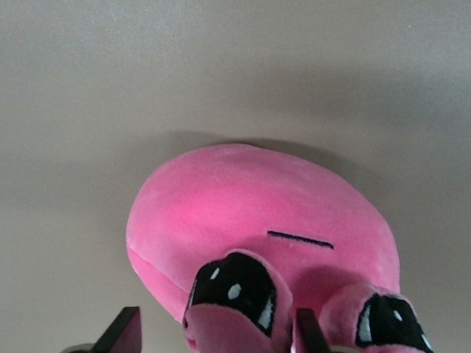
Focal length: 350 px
Prompt: distance from fingertips to the pink toy located at <245, 234> (millimetres)? Roughly is fine. Reply in plain English.
Response: From the fingertips, the distance to the pink toy located at <245, 234> comes to 50 mm.

